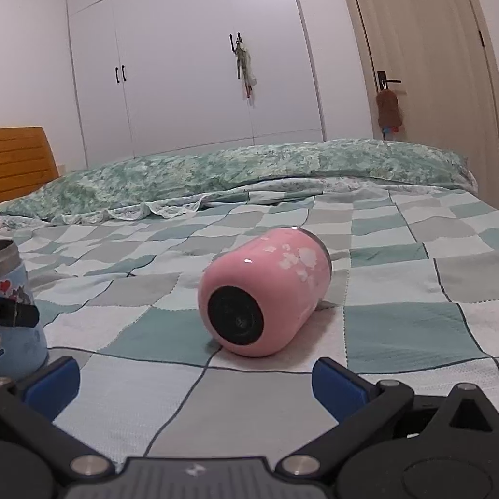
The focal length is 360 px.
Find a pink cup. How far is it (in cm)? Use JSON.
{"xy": [262, 289], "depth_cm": 23.9}
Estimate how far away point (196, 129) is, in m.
2.241
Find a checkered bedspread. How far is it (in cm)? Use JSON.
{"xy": [444, 291], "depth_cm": 27.8}
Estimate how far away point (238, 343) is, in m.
0.259
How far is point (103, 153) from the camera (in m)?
2.571
